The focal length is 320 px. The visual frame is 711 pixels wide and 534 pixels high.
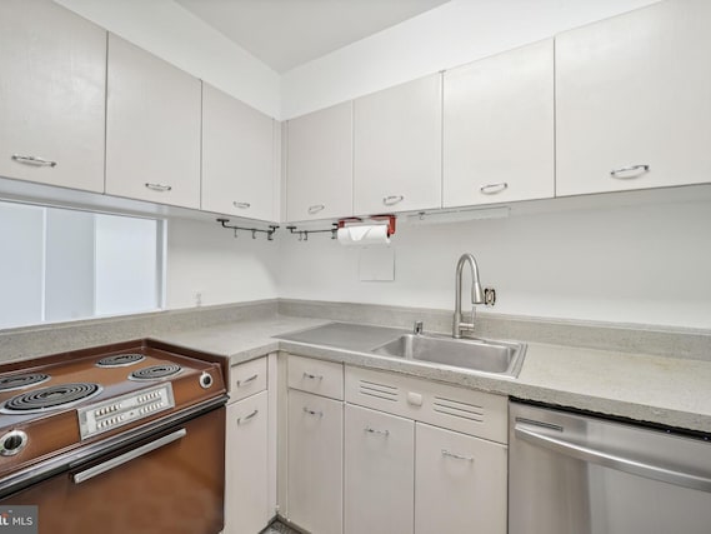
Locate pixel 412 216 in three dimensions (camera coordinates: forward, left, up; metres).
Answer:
(1.67, -0.30, 0.26)

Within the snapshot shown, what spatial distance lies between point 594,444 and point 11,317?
213 centimetres

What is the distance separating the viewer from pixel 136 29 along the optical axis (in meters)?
1.44

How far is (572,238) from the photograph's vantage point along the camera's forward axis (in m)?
1.49

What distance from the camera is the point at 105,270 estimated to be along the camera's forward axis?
180cm

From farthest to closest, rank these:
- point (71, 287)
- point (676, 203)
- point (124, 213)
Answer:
point (71, 287), point (124, 213), point (676, 203)

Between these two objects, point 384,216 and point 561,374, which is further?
point 384,216

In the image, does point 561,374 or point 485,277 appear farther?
point 485,277

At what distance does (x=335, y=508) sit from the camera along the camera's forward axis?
1394 mm

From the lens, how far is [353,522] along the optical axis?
1351 millimetres

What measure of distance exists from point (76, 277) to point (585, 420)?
3043mm

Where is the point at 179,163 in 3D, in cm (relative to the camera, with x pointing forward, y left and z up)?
(141, 79, 47)

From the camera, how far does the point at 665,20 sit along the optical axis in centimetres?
104

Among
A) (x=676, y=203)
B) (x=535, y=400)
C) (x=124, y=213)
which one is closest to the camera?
(x=535, y=400)

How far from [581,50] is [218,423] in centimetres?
195

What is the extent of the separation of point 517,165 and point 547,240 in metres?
0.48

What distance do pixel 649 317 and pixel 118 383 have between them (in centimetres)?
209

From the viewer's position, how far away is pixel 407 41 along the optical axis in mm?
1711

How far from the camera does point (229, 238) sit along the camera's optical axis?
205 centimetres

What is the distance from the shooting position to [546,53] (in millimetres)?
1218

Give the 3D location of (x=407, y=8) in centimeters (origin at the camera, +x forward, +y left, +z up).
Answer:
(163, -27, 133)

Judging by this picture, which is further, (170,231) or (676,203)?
(170,231)

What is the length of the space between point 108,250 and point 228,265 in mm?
652
